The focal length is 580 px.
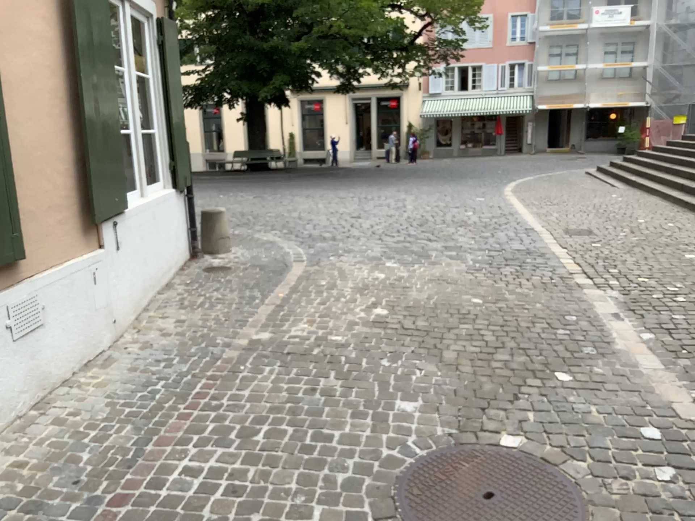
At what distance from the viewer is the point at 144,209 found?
4746 millimetres

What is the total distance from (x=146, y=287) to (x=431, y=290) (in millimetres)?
2322

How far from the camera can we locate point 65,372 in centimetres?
330

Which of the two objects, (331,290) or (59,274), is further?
(331,290)

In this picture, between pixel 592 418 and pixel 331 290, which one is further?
pixel 331 290

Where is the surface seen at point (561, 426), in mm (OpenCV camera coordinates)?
(1043, 783, 2760)

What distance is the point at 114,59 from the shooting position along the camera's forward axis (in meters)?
4.52

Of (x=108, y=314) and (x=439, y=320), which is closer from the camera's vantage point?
(x=108, y=314)

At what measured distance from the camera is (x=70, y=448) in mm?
2654

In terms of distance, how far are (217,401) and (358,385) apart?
77 cm

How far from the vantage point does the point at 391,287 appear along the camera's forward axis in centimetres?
497

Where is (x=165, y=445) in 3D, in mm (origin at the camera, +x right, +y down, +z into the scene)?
(-810, 848, 2680)

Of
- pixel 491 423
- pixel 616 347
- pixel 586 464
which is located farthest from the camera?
pixel 616 347

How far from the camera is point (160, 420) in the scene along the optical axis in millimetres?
2889

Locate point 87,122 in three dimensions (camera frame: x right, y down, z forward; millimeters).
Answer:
(-1717, -934, 3926)

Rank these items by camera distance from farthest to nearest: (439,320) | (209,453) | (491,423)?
(439,320) > (491,423) > (209,453)

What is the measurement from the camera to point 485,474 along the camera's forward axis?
7.85 feet

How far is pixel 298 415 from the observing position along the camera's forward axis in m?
2.92

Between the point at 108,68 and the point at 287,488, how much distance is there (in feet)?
11.4

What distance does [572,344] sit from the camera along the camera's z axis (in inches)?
147

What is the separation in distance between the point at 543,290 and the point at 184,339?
2869mm

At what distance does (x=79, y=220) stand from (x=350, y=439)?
6.88ft

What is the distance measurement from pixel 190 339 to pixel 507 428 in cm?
215
